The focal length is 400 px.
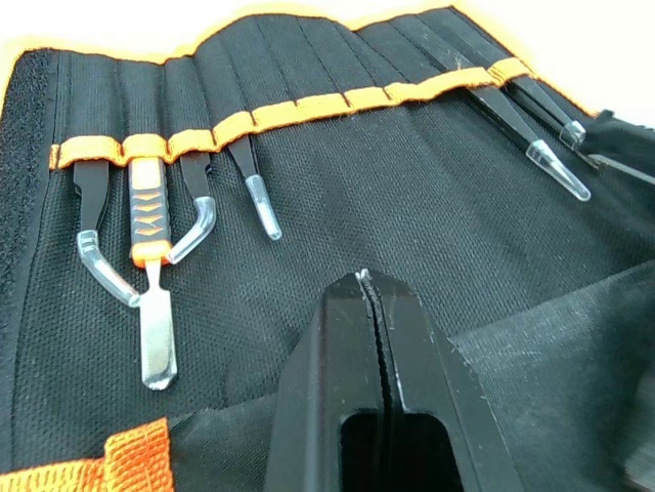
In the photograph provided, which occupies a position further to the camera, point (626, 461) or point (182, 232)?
point (182, 232)

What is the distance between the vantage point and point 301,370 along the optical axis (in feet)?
0.212

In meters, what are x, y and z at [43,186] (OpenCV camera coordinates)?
(-0.080, -0.017, 0.111)

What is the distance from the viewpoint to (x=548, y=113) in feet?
0.461

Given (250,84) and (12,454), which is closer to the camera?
(12,454)

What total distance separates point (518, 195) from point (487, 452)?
0.091 meters

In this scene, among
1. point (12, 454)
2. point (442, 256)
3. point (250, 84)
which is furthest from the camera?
point (250, 84)

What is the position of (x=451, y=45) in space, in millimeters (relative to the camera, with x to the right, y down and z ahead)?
(51, -82, 164)

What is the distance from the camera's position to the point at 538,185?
127 mm

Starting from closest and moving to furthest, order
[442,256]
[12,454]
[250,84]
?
[12,454] → [442,256] → [250,84]

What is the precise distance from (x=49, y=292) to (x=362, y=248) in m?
0.078

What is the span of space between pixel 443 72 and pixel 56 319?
0.488 feet

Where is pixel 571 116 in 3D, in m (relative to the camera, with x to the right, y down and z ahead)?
(0.086, -0.046, 0.140)

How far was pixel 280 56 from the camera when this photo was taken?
153 mm

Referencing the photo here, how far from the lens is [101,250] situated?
0.104 meters

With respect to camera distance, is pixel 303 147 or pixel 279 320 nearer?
pixel 279 320

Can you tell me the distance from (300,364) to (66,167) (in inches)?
3.85

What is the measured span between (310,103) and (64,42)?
0.102 metres

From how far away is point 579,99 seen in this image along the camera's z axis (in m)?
0.144

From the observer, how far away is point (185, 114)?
0.441ft

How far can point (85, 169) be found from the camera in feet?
0.377

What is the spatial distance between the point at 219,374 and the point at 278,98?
92 millimetres

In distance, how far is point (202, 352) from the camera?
93 millimetres
